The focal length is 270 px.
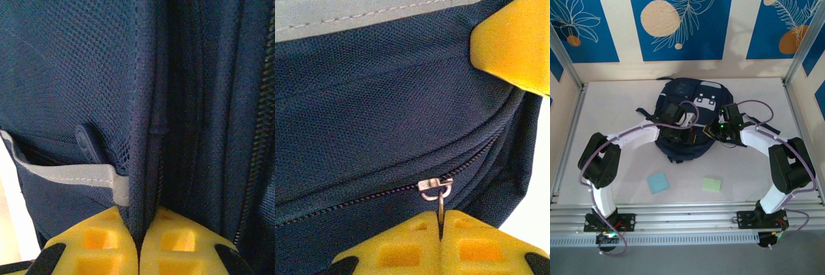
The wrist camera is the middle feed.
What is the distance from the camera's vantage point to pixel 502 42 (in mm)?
85

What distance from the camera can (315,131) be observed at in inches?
3.49

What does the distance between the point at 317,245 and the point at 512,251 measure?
0.07 m

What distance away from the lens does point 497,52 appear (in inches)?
3.44

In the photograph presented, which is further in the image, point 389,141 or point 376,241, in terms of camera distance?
point 389,141

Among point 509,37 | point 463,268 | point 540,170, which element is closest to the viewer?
point 463,268

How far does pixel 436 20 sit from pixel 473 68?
25 millimetres

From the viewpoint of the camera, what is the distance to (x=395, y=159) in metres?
0.10

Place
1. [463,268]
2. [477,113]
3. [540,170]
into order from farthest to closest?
1. [540,170]
2. [477,113]
3. [463,268]

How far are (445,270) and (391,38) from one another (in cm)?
6.9

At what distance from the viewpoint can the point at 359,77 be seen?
88mm

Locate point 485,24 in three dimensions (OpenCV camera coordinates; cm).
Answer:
(2.6, -4.0, 9.0)

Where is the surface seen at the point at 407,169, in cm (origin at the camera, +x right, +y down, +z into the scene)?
(-0.2, 1.2, 10.3)

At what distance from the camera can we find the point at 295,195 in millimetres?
93

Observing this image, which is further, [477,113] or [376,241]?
[477,113]

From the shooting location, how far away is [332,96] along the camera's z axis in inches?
3.44

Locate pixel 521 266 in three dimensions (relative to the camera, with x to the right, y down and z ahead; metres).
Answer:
(0.024, 0.029, 0.058)

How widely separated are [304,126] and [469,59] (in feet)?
0.21

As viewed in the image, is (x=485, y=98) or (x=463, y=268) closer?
(x=463, y=268)

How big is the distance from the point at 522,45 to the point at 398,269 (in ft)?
0.23

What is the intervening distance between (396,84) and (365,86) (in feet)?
0.03

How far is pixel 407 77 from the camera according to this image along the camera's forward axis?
94mm

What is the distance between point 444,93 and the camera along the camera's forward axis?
0.328 ft
